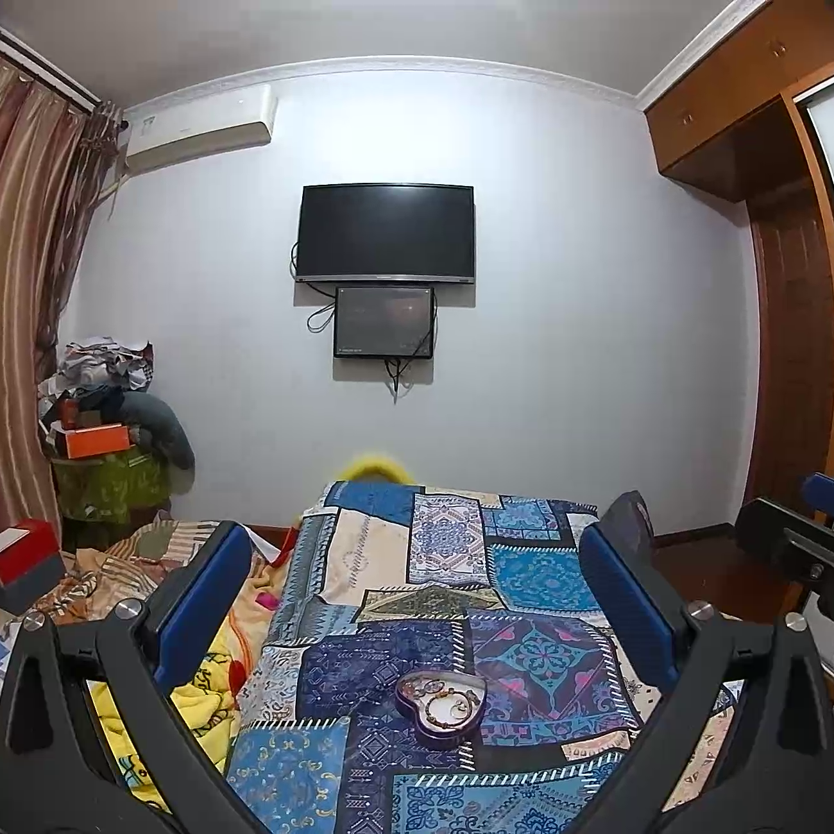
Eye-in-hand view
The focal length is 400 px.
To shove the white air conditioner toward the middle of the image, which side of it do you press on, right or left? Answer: left
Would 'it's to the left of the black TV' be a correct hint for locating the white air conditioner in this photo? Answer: yes
